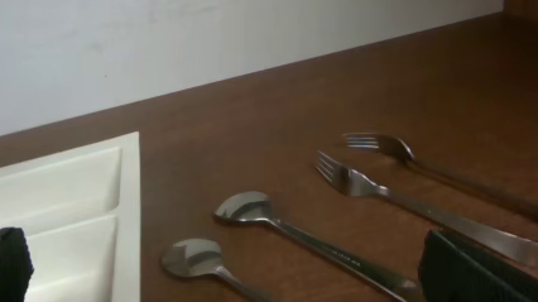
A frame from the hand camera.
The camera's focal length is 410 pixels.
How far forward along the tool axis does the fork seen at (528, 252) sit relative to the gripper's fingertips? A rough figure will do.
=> around 14 centimeters
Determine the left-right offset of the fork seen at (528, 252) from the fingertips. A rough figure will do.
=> 21 centimeters right
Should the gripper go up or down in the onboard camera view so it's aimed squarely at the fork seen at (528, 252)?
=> down
